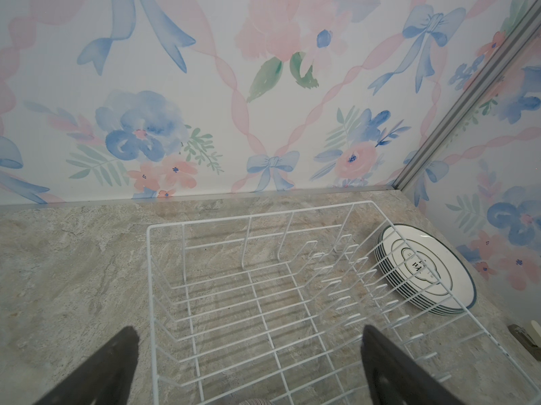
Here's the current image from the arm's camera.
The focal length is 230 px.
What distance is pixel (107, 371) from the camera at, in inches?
2.7
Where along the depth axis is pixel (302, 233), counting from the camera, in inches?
21.5
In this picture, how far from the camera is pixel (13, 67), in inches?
11.4
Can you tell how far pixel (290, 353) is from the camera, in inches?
14.2
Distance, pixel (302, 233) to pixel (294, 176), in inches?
6.7
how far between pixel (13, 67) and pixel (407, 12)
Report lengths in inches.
26.1
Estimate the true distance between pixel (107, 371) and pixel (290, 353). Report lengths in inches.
13.8
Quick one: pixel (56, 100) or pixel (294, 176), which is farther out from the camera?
pixel (294, 176)
